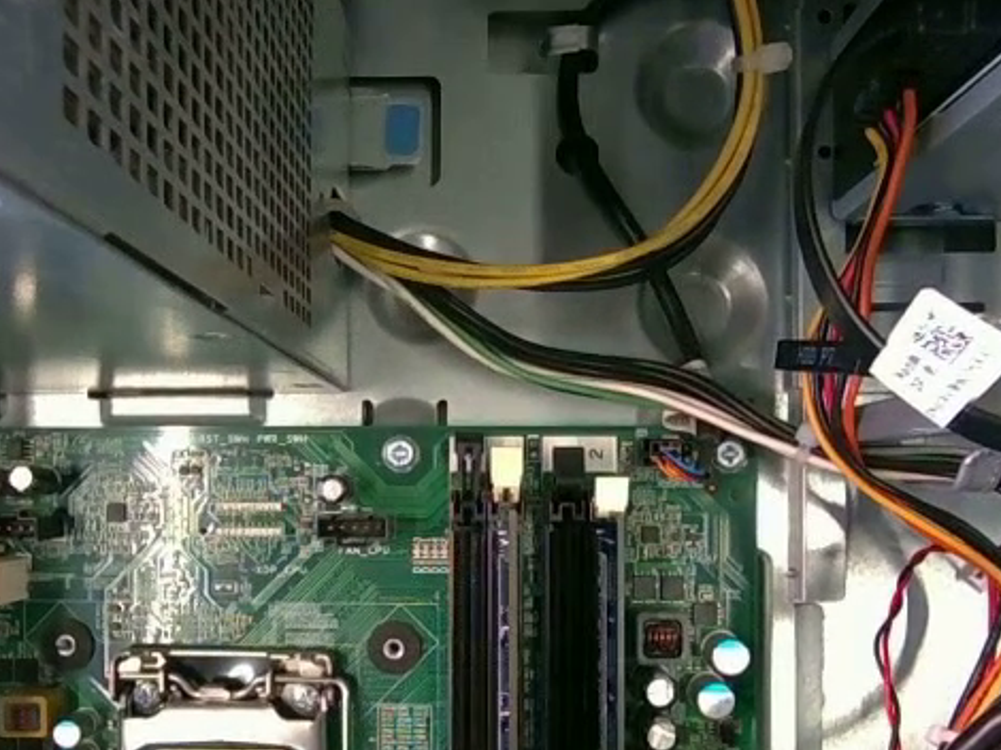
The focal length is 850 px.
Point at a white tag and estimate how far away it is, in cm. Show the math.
Location: (942, 356)
Opposite edges: (894, 327), (986, 388)
Size in the image = sqrt((986 - 894)^2 + (388 - 327)^2) = 110 px
Physical size: about 1.3 cm
Distance from the camera = focal length * physical size / size in the image = 850 * 1.3 / 110 = 10.0 cm
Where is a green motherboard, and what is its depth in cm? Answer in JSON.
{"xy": [15, 608], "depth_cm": 19.2}
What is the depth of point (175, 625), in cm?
19.0
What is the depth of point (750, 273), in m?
0.196
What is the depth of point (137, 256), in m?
0.084
